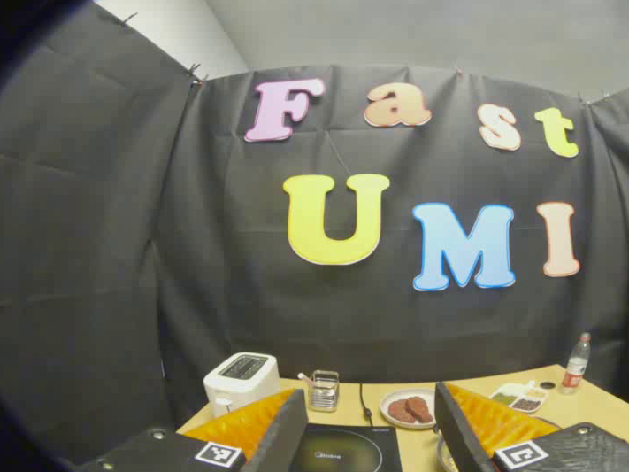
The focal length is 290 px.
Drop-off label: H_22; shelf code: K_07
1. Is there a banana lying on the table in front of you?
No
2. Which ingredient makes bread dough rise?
Yeast
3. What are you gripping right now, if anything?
Nothing
4. How much farther from the viewer is the spot at pixel 502,195 than the white toaster at 241,380?
266 millimeters.
5. What depth does the camera see the spot at pixel 357,284 at?
913 millimeters.
6. What's the z-distance of the spot at pixel 249,298 from the camera?
975 millimeters.
7. From the camera, how far is the spot at 585,336?
509 millimeters.
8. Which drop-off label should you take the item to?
The drop-off label is H_22.
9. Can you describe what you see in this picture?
Two orange-padded gripper fingers reach toward a table with a white appliance, a black cooktop, a plate of brown food and a bottle, in front of a black curtain with colorful letters on it.
